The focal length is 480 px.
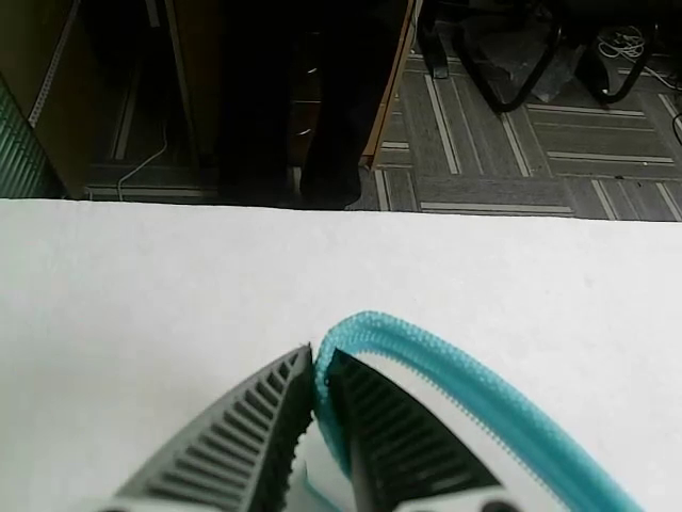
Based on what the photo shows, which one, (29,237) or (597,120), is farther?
(597,120)

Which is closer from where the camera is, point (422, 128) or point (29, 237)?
point (29, 237)

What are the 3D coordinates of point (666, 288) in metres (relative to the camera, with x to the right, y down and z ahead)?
(0.250, 0.027, 0.370)

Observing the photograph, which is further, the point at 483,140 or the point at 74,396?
the point at 483,140

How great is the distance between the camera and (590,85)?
179.4 cm

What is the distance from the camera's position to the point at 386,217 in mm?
362

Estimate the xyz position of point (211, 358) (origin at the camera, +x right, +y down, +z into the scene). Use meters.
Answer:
(-0.080, 0.065, 0.297)

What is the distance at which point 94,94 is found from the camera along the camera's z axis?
1.316 metres

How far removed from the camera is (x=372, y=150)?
1422 millimetres

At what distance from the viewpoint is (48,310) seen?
296 millimetres

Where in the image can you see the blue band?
(447,356)

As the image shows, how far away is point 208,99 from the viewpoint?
1.181 metres

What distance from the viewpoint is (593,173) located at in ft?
5.204

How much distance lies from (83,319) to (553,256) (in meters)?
0.331

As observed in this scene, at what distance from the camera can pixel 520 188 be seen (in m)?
1.510

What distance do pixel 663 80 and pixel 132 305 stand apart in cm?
220.0

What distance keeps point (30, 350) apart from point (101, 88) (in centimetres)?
132.5

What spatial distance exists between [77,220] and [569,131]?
1.701 m
